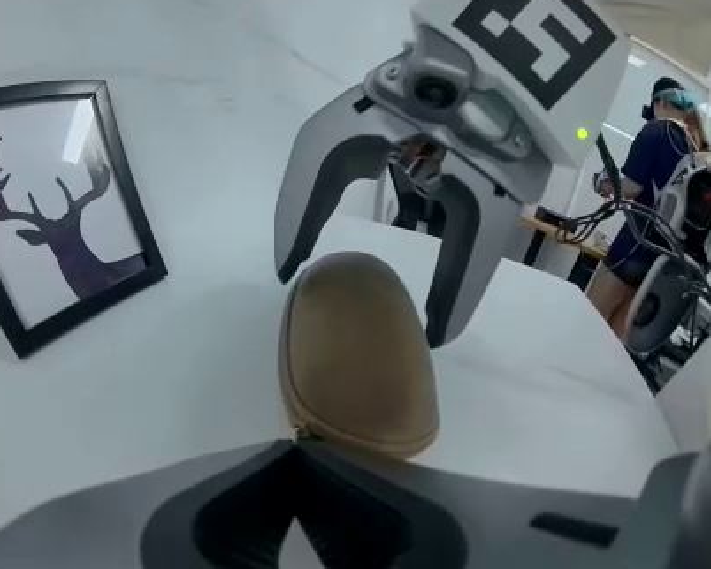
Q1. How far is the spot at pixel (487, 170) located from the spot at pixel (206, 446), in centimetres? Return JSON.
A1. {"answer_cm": 19.9}

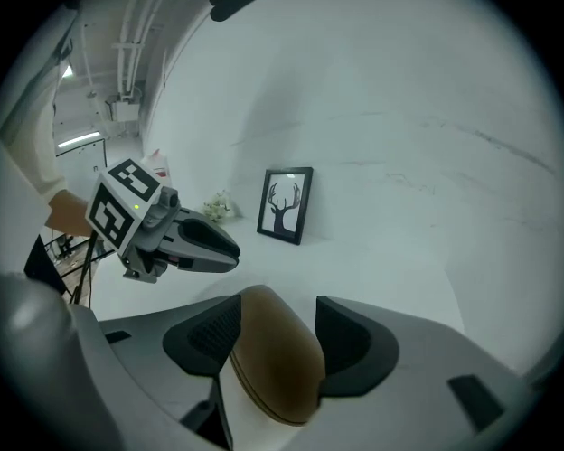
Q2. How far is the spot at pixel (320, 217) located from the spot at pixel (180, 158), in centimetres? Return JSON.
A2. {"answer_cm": 112.6}

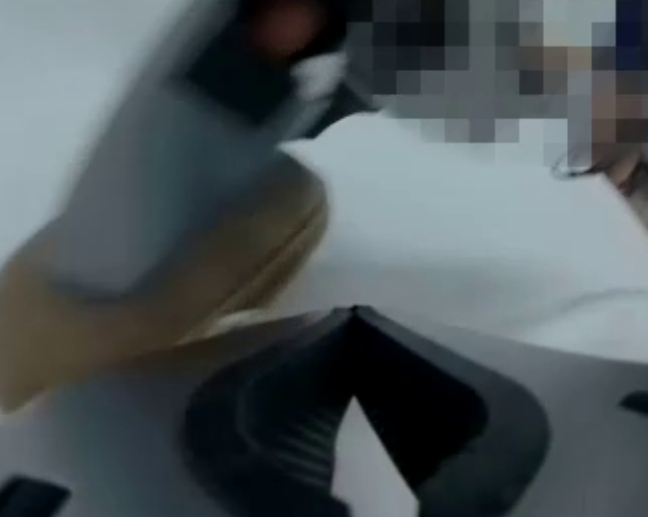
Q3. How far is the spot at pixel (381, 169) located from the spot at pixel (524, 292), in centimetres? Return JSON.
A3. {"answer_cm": 13.1}

